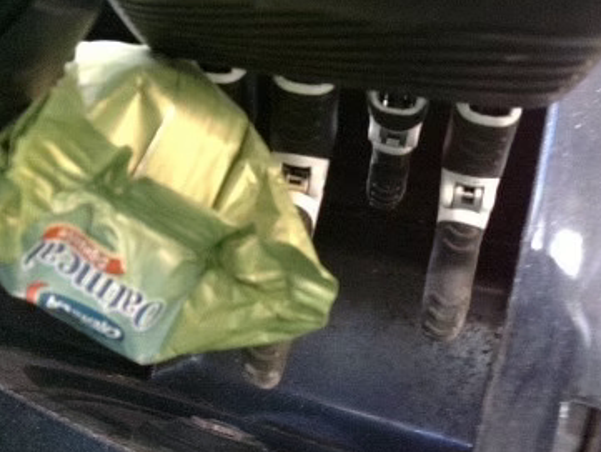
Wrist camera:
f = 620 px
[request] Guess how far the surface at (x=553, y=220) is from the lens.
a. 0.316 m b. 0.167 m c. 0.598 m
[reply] b.
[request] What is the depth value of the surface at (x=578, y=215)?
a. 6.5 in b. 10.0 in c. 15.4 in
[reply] a.
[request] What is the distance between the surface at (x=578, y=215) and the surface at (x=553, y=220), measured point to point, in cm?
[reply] 0.7 cm
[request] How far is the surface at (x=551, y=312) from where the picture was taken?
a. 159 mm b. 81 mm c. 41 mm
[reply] a.
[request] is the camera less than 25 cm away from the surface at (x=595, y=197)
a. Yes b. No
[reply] a.
